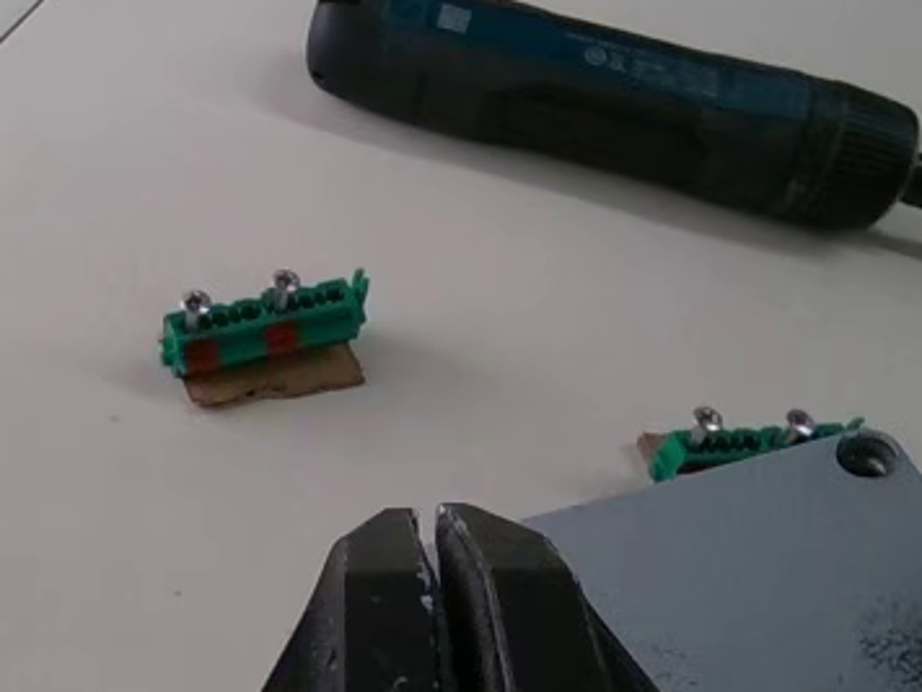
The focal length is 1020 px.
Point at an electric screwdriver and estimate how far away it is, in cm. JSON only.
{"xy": [757, 138], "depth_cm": 27.5}
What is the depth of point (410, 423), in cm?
23.5
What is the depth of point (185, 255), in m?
0.256
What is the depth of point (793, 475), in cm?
14.7
